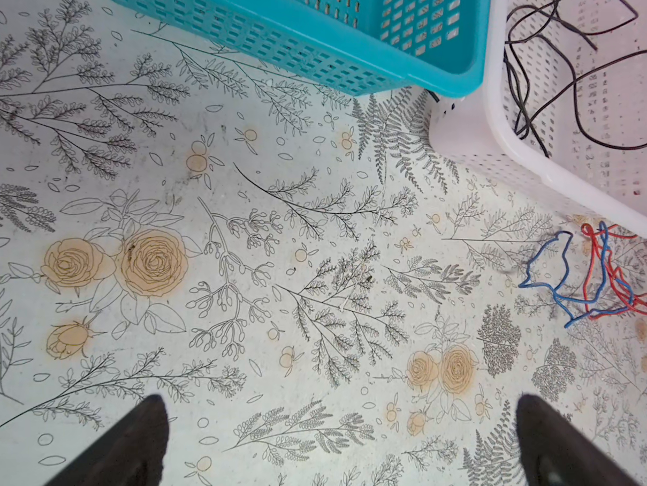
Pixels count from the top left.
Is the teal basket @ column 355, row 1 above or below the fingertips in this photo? Above.
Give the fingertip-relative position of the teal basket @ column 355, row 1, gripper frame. Right 1.3 cm, up 9.8 cm and forward 29.2 cm.
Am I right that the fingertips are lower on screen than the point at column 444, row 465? No.
